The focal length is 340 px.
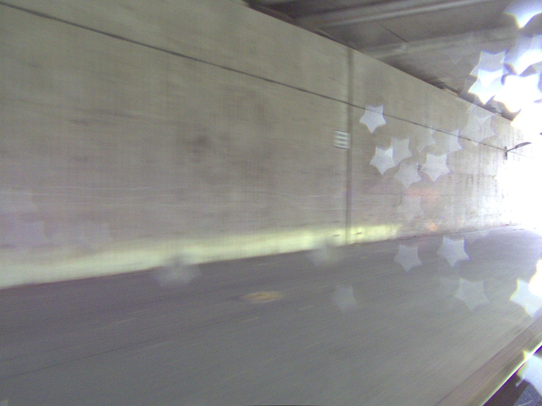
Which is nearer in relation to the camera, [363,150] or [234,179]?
[234,179]

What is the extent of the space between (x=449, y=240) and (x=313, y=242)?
5.06 m

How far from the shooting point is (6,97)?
463 cm

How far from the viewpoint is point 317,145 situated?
8.28 metres

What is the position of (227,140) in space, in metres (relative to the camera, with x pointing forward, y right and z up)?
(6.73, -0.86, 1.20)

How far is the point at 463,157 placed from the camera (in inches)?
536

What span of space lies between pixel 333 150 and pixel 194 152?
12.8ft

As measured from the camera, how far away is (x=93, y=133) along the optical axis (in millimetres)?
5255

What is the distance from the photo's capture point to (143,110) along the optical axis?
574cm

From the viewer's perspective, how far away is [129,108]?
5.59m

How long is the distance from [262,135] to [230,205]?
1.64 meters

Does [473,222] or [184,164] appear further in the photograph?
[473,222]

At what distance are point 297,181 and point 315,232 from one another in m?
1.34

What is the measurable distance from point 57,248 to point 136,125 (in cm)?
217

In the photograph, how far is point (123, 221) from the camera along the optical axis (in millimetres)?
5587

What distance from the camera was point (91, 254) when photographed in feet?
17.5

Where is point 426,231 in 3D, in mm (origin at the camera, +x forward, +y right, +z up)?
(11866, 5597, -981)

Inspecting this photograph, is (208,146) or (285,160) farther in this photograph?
(285,160)

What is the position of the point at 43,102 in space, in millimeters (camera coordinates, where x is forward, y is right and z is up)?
(4883, -3211, 1367)

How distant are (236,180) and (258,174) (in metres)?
0.57

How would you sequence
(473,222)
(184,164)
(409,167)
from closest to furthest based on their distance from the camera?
(184,164), (409,167), (473,222)

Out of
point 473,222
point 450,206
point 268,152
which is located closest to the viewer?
point 268,152

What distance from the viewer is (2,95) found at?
15.1 ft
